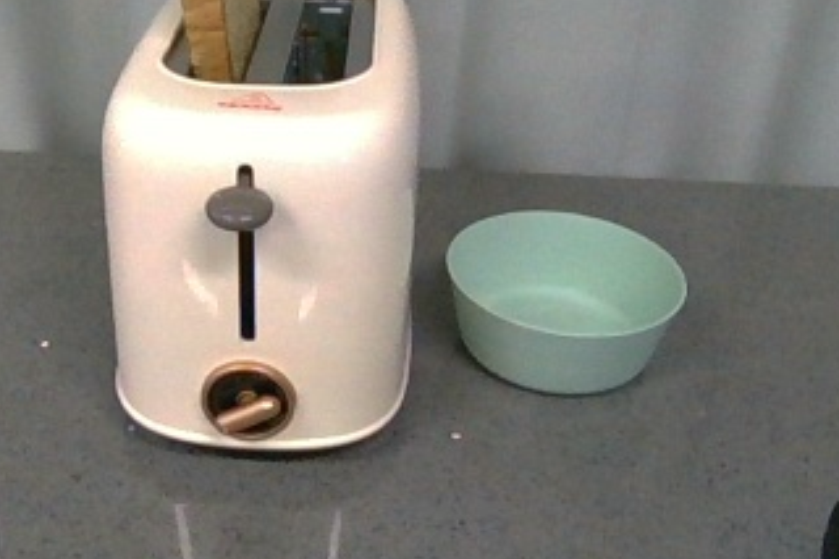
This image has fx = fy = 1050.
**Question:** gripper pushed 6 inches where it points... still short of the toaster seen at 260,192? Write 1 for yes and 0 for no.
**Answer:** 1

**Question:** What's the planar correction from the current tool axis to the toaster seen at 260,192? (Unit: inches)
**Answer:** 1.0 inches to the left / 3.4 inches down

